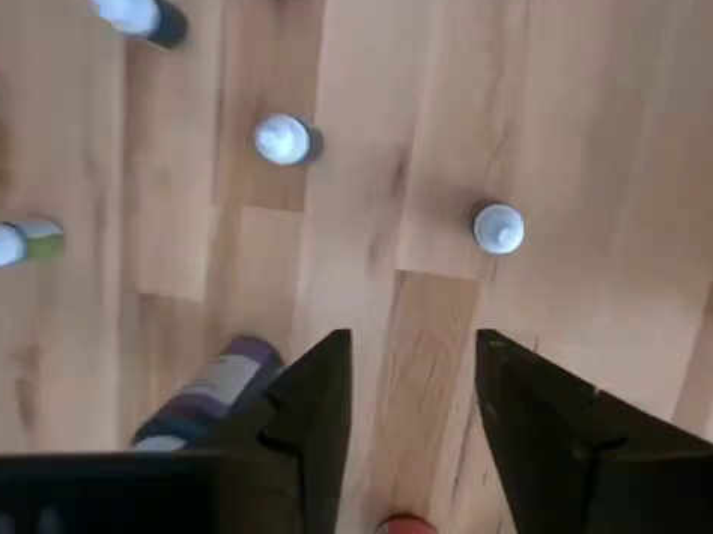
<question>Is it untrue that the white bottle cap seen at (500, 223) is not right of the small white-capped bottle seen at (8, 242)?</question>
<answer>yes</answer>
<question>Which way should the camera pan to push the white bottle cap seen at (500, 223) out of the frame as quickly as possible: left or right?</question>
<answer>left</answer>
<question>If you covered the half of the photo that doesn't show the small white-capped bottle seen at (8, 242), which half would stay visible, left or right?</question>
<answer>left</answer>
